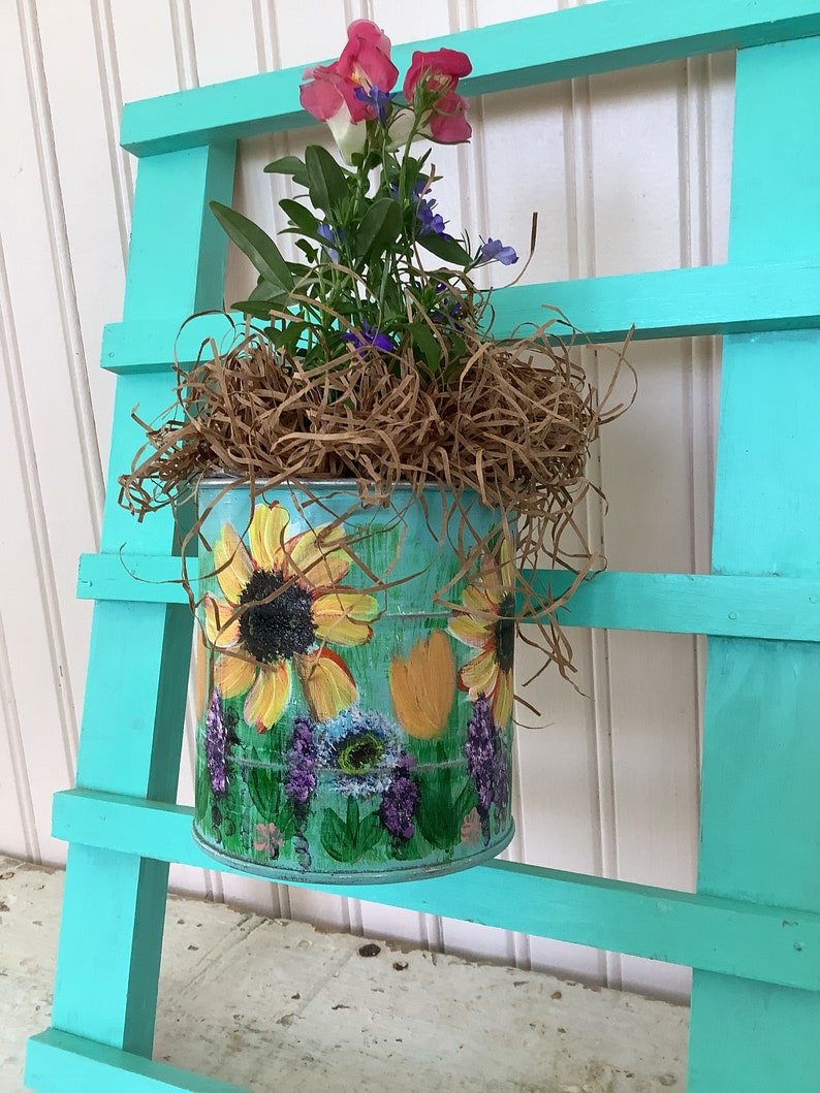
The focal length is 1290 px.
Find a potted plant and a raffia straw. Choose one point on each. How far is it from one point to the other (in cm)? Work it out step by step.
Potted plant: pixel (371, 505), depth ~ 41.6 cm
Raffia straw: pixel (399, 441), depth ~ 41.1 cm
Offset across the image ~ 2.2 cm
Depth offset = 41.6 - 41.1 = 0.5 cm
Straight-line distance = sqrt(offset across the image**2 + depth offset**2) = sqrt(2.2**2 + 0.5**2) = 2.3 cm
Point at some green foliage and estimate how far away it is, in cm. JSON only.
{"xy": [367, 254], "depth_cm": 42.8}
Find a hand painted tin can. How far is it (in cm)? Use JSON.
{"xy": [351, 684], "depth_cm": 42.5}
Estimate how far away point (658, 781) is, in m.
0.592
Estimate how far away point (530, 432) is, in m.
0.423
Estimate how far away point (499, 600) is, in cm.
44.9
